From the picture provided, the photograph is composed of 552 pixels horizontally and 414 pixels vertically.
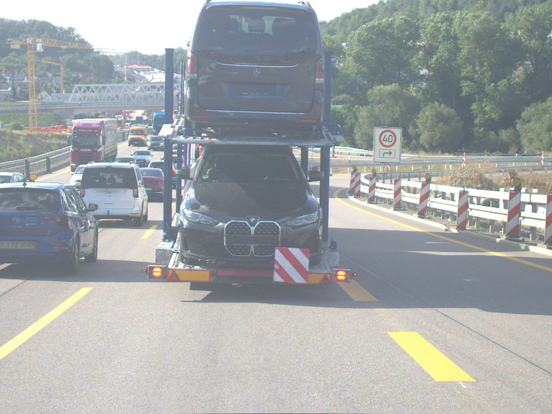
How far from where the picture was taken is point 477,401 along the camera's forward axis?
8.35 m

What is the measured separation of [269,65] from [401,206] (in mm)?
31672

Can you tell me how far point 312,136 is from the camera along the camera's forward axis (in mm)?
16007

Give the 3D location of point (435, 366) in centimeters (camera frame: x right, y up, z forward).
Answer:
(133, -133, 990)

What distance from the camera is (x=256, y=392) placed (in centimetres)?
864

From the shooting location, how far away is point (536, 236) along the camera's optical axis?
29.9 m

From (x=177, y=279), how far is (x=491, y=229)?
2081 cm

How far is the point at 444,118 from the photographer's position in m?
52.8

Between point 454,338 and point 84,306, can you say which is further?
point 84,306

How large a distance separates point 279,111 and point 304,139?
0.81 metres

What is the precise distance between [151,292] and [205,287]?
0.95 metres

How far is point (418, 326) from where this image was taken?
12.5 meters

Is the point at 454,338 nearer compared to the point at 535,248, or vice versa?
the point at 454,338

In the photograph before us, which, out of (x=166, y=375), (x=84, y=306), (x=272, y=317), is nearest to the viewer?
(x=166, y=375)

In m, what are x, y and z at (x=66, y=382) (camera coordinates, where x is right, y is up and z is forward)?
(-1.59, -1.32, 8.93)

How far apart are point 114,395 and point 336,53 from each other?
33.9 feet

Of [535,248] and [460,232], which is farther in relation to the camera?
[460,232]

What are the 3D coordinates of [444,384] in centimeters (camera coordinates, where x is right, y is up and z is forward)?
(127, -133, 894)

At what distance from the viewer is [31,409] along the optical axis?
7.94 meters

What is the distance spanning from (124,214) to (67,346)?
867 inches

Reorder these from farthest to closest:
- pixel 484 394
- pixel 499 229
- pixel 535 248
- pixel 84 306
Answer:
pixel 499 229 > pixel 535 248 > pixel 84 306 > pixel 484 394

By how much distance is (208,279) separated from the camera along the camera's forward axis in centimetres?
1461

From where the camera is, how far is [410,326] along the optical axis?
1250cm
